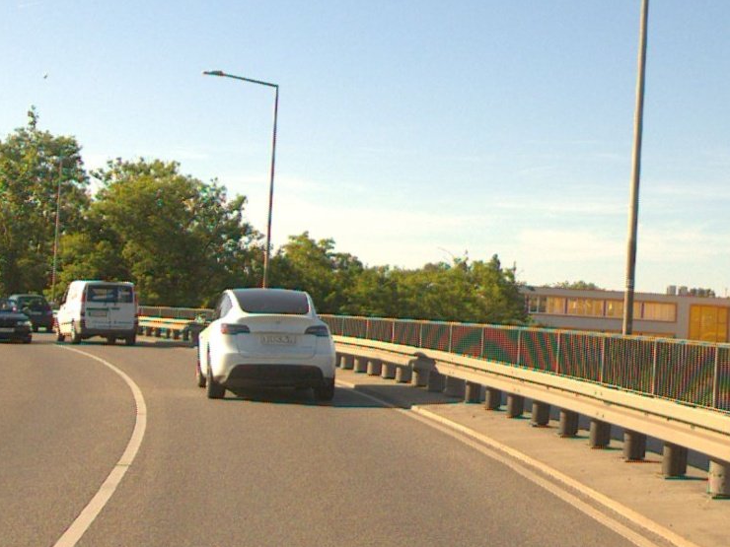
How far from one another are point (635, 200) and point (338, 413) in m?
6.88

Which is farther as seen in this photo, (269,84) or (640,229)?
(269,84)

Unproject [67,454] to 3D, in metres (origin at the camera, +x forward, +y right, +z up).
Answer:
(15.32, -2.84, -1.66)

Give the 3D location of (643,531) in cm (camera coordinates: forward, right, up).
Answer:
(1066, 188, -166)

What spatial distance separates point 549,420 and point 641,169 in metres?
7.61

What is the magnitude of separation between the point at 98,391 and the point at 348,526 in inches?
594

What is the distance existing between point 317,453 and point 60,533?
18.1 ft

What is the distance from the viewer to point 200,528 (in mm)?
10644

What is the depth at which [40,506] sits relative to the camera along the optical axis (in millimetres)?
11674

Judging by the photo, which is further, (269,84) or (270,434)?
(269,84)

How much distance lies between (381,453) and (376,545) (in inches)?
232

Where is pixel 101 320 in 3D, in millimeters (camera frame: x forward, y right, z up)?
(47779, -7855, -1345)

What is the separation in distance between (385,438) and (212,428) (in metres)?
2.14

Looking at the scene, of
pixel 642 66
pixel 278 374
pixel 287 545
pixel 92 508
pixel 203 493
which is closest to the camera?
pixel 287 545

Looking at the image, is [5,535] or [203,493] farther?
[203,493]

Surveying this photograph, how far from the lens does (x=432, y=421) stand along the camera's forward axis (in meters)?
19.9

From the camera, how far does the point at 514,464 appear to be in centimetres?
1492

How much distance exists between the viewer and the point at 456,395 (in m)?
23.5

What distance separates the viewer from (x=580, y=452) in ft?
50.5

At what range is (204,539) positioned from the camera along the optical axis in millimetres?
10208

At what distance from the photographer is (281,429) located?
18.6 m

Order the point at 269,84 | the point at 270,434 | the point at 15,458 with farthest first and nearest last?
1. the point at 269,84
2. the point at 270,434
3. the point at 15,458

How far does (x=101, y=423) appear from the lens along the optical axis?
18.8m
